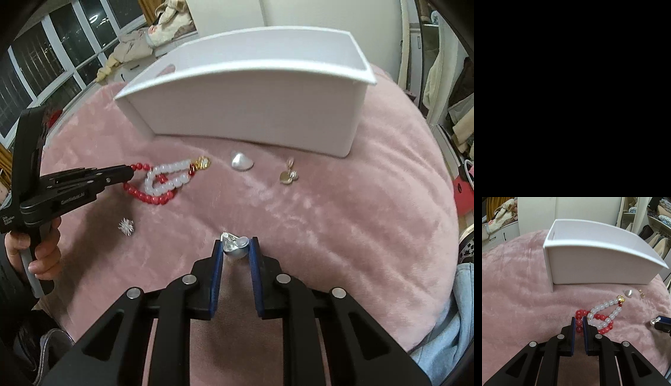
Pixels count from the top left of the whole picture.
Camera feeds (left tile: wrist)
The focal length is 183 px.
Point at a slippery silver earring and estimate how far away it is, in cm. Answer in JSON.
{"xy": [234, 246], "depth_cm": 12.1}
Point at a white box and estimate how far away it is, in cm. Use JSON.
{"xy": [252, 98], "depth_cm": 13.9}
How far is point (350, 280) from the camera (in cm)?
10.9
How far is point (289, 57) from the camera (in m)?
0.206
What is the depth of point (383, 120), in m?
0.157
